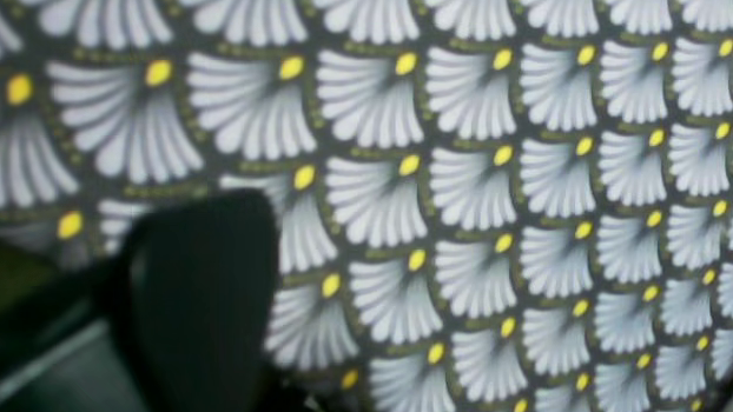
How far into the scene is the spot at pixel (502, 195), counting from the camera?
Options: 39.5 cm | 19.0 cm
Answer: 19.0 cm
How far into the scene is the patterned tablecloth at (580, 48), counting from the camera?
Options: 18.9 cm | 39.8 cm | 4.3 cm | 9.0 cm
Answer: 18.9 cm
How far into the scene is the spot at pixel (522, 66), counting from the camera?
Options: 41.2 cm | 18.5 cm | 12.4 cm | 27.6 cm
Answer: 18.5 cm
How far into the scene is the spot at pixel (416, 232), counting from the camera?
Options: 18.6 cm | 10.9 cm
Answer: 18.6 cm
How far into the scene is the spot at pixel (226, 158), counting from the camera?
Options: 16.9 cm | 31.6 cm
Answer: 16.9 cm
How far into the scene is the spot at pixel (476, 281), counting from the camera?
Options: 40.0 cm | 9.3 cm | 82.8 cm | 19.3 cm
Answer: 19.3 cm
